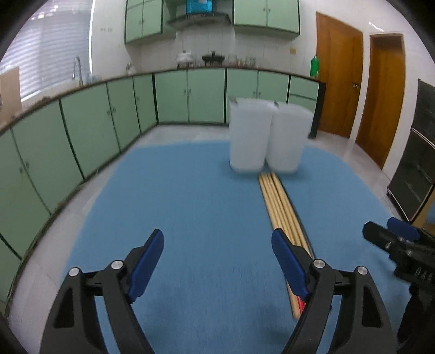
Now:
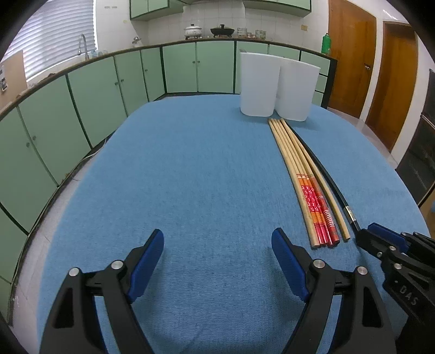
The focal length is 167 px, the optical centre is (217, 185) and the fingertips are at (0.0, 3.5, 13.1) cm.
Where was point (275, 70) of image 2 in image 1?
[266, 123]
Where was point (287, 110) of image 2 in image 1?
[277, 160]
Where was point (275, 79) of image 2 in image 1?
[265, 132]
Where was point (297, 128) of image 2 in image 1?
[287, 182]
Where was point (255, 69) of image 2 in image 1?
[246, 124]
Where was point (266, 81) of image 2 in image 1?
[255, 135]
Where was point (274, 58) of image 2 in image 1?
[265, 110]
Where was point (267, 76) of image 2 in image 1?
[257, 129]
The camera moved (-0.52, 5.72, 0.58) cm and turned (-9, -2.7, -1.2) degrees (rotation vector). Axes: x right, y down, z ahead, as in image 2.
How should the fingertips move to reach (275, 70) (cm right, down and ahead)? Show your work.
Same point in image 1: (266, 123)
Lens distortion: too large to triangulate
Depth by eye ≈ 22.1 cm
Right of the camera ≈ 9.8 cm
Down from the camera ≈ -19.4 cm
Offset = (right, down, depth) − fingertips = (9.8, -19.4, 22.1) − (0.0, 3.5, 13.1) = (9.8, -22.9, 9.0) cm
Between the fingers? no
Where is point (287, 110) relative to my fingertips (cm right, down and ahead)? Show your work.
Same point in image 1: (277, 160)
Lens distortion: too large to triangulate
Depth by eye ≈ 27.9 cm
Right of the camera ≈ 13.5 cm
Down from the camera ≈ -14.4 cm
Offset = (right, down, depth) − fingertips = (13.5, -14.4, 27.9) − (0.0, 3.5, 13.1) = (13.5, -17.9, 14.8) cm
Between the fingers? no
